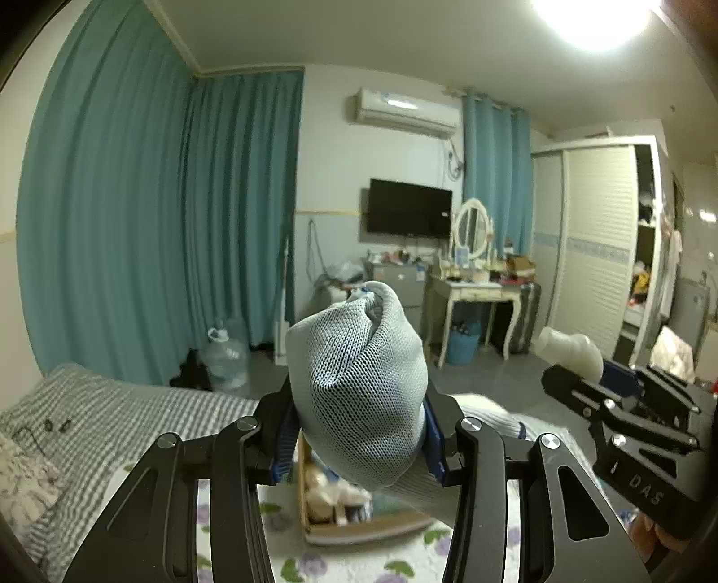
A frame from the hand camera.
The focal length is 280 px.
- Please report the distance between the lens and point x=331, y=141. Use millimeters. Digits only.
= 1885
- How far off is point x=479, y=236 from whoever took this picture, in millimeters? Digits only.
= 2217
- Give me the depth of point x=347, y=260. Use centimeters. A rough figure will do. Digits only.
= 214
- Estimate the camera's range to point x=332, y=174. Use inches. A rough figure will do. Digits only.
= 77
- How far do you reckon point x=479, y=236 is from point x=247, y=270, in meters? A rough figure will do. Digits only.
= 1.96
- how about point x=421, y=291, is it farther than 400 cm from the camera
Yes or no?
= No.
